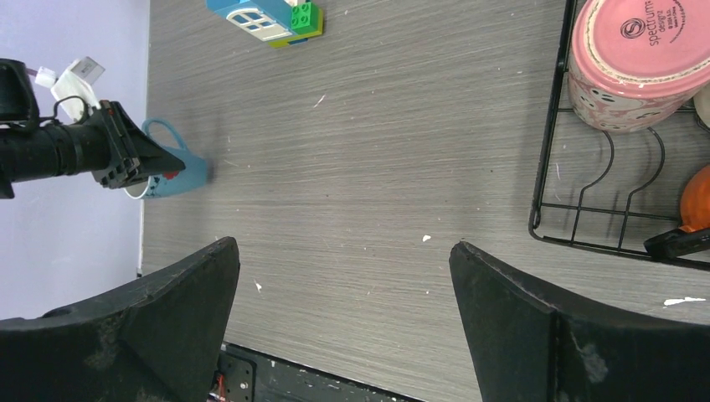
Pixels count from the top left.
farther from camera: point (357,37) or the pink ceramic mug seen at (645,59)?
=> Point (357,37)
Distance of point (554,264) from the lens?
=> 357 millimetres
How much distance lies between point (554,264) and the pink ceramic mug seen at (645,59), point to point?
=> 206 millimetres
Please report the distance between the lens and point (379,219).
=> 455 millimetres
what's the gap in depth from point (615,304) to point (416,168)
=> 102 millimetres
